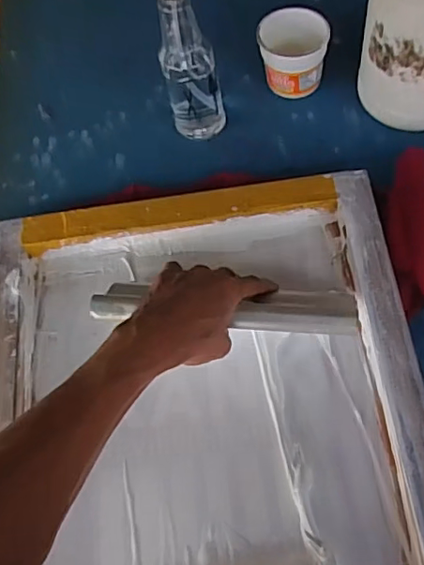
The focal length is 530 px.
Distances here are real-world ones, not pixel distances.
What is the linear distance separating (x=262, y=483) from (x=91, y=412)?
22.7 cm

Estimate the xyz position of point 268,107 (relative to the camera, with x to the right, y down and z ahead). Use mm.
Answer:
(85, -244, 775)

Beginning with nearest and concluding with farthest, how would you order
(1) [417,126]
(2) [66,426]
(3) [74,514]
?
(2) [66,426], (3) [74,514], (1) [417,126]

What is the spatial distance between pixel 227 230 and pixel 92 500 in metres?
0.339

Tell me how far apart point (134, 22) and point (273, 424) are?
66.5 cm

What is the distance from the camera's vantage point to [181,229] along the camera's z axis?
0.661m

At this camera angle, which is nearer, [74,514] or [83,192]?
[74,514]

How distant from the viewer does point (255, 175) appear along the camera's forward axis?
70.2 centimetres

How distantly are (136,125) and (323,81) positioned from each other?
273 mm

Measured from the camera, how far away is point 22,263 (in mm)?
669

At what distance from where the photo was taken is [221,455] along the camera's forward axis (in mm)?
535

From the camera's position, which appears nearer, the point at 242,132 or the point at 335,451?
the point at 335,451

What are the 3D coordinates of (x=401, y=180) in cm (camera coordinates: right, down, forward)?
(22.4, -11.8, 61.0)

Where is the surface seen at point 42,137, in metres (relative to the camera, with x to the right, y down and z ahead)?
(-0.229, -0.196, 0.799)

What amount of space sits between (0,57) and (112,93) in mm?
200

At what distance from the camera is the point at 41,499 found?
0.327m

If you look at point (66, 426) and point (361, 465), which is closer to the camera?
point (66, 426)

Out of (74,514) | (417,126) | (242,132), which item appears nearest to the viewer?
(74,514)

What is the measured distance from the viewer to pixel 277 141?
741 mm

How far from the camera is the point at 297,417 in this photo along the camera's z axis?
539 mm

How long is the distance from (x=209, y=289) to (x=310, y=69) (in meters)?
0.423

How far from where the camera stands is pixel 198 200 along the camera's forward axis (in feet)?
2.156

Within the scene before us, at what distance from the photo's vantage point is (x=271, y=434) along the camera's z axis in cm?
53.1
